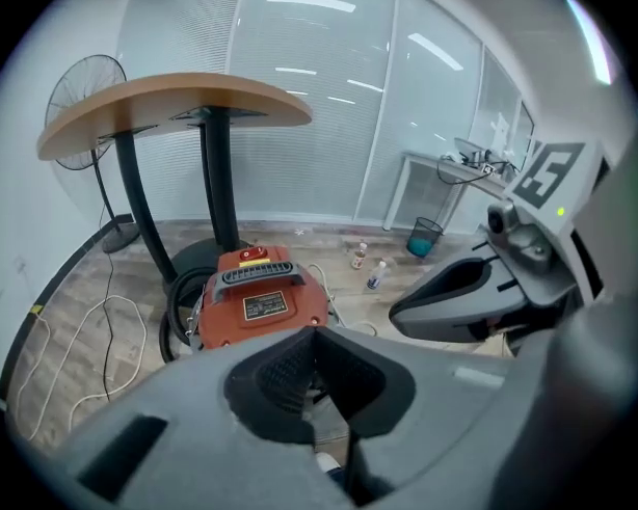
Prompt: Which is nearest the camera out of the surface at (404, 131) and the surface at (175, 298)? Tell me briefly.
Response: The surface at (175, 298).

Prompt: Which is nearest the camera out of the surface at (366, 275) and the surface at (407, 234)? Tell me briefly.
Response: The surface at (366, 275).

Prompt: Which is nearest the camera out of the surface at (431, 225) and the surface at (181, 182)? Tell me briefly.
Response: The surface at (181, 182).

Prompt: Give me the depth of the surface at (328, 159). Give it in cm. Tell me briefly.
Response: Roughly 107.1cm from the viewpoint.

